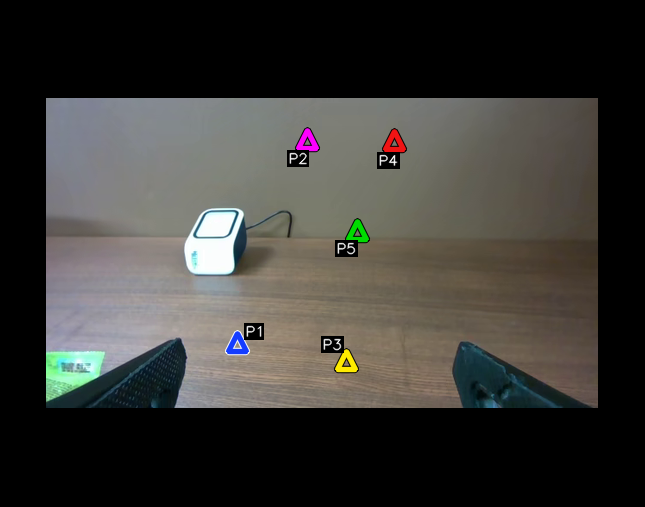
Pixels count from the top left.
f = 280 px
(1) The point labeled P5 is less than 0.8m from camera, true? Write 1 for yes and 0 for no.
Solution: 1
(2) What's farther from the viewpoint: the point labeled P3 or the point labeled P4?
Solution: The point labeled P4
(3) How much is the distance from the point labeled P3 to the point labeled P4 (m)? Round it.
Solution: About 0.41m
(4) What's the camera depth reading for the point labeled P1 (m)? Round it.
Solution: About 0.35m
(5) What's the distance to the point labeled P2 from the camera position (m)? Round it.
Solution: About 0.55m
